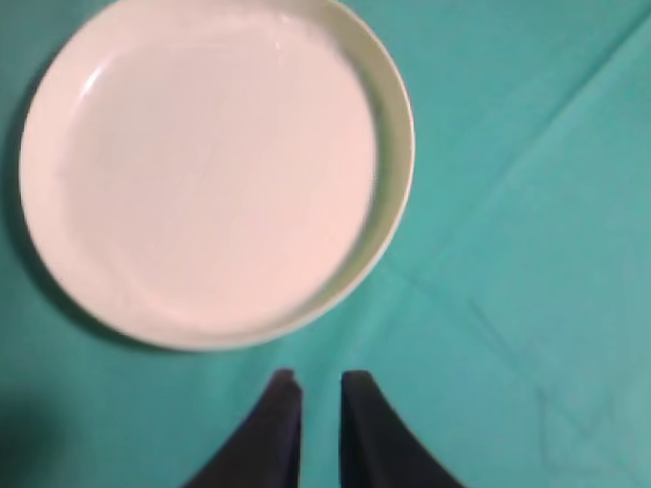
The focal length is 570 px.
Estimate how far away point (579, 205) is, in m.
0.30
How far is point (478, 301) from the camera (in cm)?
28.5
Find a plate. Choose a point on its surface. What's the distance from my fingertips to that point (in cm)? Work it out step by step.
Where the fingertips would meet: at (316, 360), depth: about 12.1 cm
Plate: at (217, 162), depth: about 30.5 cm
Ahead = object depth - fingertip depth = 30.5 - 12.1 = 18.4 cm
Right of the fingertips: about -5.5 cm
Down from the fingertips: about -6.7 cm
Straight-line distance = sqrt(ahead^2 + right^2 + down^2) = sqrt(18.4^2 + (-5.5)^2 + (-6.7)^2) = 20.3 cm
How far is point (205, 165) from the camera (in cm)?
30.5
